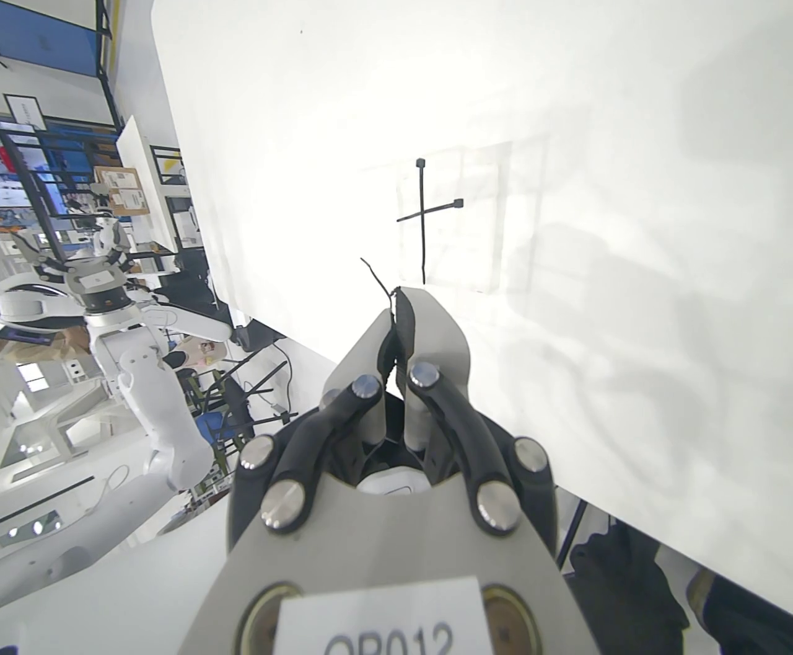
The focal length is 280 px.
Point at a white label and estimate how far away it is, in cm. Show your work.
Pixel: (425, 617)
Endpoints: (279, 615), (484, 615)
Size in the image = 484 - 279 = 205 px
True size ~ 3.2 cm
Depth = focal length * true size / size in the image = 280 * 3.2 / 205 = 4.4 cm
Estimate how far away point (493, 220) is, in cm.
18.8
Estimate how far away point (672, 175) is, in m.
0.127
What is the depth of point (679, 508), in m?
0.155
